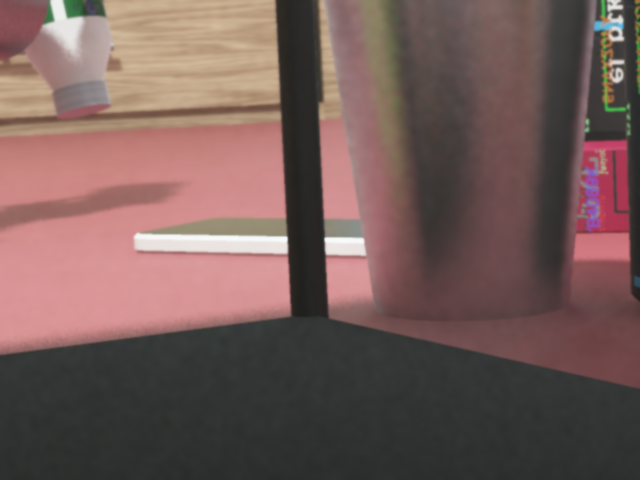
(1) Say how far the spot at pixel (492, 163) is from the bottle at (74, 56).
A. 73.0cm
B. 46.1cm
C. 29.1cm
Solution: B
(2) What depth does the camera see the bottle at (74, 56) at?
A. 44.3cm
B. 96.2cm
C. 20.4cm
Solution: B
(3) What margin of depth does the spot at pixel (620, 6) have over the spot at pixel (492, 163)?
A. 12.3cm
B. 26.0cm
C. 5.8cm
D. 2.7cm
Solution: B
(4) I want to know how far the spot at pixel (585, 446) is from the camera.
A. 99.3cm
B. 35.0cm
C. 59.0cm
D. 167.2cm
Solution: B
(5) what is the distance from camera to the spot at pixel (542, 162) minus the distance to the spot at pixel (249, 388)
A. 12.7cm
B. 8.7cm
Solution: A
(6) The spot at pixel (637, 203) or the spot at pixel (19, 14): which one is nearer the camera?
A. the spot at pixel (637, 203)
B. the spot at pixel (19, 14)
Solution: A
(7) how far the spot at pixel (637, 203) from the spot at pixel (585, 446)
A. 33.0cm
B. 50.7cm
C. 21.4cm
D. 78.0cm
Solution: C
